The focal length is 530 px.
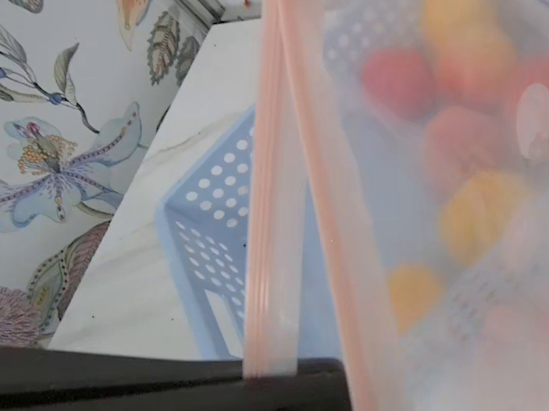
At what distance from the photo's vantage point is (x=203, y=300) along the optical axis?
1.320 feet

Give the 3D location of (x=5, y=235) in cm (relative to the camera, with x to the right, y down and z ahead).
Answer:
(-28.0, 3.5, 69.4)

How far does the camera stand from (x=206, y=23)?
796mm

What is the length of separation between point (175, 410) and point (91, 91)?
68.3 cm

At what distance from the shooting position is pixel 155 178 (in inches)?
26.43

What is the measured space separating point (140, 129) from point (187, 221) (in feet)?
1.087

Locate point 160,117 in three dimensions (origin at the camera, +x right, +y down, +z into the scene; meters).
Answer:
(-0.140, -0.109, 0.797)

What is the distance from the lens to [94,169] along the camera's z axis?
0.751 metres

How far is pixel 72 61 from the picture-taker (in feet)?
2.369

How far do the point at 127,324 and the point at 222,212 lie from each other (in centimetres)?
16.8

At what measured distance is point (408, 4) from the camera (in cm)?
42.9

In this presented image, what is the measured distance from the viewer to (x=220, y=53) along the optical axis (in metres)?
0.712

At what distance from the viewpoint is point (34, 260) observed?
2.344ft

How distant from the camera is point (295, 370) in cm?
11.1

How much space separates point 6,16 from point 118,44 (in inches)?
4.52

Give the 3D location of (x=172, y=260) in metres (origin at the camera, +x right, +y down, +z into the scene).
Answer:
(-0.069, 0.040, 0.429)
